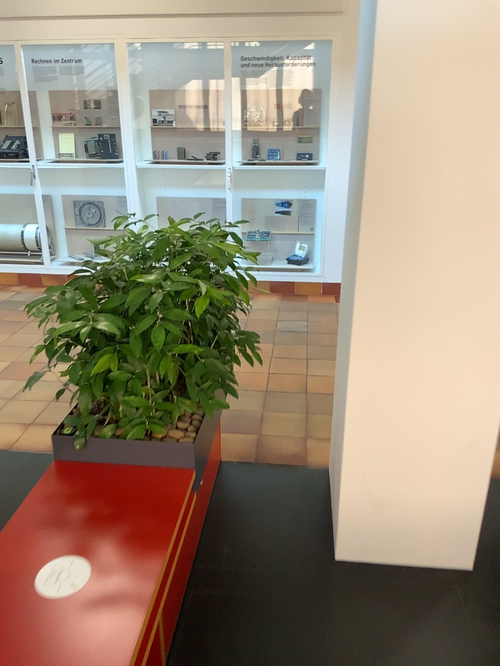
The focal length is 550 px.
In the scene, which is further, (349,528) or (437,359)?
(349,528)

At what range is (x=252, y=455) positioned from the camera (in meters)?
2.72

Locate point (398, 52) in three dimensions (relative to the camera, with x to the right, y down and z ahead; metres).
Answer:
(0.39, -0.71, 1.44)

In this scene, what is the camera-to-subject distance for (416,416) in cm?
182

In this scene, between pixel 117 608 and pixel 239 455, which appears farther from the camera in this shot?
pixel 239 455

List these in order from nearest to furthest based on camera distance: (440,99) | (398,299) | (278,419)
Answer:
(440,99)
(398,299)
(278,419)

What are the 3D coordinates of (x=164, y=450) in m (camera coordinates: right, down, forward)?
(-0.29, 0.42, 1.88)

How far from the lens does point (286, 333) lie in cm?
421

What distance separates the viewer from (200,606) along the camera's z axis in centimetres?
188

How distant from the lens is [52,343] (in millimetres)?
1884

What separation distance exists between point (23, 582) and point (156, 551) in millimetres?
341

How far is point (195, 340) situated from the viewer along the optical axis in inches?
86.7

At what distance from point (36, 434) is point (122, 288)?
54.8 inches

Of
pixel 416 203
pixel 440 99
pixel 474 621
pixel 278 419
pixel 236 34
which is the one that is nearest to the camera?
pixel 440 99

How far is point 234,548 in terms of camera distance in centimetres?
213

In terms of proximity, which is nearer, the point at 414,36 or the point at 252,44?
the point at 414,36

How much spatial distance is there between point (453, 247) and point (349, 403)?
0.59 m

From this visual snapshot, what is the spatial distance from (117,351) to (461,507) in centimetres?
130

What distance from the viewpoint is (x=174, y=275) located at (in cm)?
180

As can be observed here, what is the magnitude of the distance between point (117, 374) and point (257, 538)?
3.02 ft

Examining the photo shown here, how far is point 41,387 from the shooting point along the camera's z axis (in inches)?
131

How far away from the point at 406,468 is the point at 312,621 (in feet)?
1.96

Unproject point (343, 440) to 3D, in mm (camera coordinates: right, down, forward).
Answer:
(319, 384, 1862)
